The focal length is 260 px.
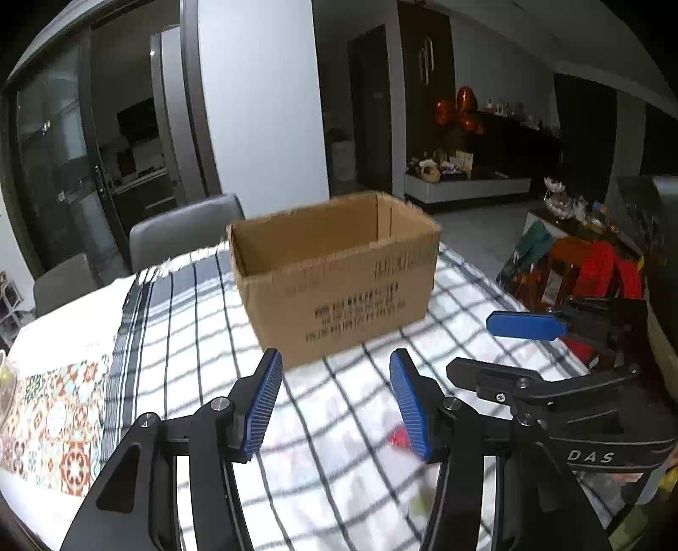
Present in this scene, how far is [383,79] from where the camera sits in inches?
82.28

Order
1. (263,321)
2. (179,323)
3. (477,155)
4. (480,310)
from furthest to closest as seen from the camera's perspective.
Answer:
(477,155) → (179,323) → (480,310) → (263,321)

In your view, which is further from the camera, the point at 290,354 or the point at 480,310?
the point at 480,310

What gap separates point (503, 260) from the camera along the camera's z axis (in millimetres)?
1745

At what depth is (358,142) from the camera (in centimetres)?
310.9

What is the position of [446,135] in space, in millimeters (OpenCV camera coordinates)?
(1140, -1578, 2181)

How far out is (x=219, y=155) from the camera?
111.2cm

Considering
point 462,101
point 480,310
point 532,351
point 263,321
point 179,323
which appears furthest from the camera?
point 462,101

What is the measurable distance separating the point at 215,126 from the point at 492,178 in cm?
274.9

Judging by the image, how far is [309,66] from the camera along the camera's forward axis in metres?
0.983

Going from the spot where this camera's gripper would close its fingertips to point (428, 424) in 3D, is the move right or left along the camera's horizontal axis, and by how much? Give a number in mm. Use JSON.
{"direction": "right", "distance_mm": 30}

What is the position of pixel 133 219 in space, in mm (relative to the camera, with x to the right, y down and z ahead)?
(-2605, -883, 2525)

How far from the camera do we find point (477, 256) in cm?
181.7

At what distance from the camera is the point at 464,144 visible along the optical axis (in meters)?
2.209

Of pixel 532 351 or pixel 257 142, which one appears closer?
pixel 532 351

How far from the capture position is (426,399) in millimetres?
82

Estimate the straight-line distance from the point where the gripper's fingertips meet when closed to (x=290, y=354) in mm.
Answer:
185

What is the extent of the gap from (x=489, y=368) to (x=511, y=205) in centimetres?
357.3

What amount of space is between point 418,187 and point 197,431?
2533 millimetres

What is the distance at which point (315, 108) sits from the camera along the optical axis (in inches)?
45.08

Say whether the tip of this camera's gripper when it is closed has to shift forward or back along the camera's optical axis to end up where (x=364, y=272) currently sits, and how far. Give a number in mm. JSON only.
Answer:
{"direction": "forward", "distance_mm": 136}

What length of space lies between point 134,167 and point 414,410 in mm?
4014

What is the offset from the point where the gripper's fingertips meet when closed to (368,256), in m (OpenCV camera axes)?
(0.033, -0.067, 0.125)

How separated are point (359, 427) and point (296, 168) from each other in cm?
135.1

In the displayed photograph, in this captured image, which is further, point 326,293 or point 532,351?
point 532,351

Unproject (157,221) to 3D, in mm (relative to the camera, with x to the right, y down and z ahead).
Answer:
(-511, -191, 602)

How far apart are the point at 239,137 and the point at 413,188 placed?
5.793 feet
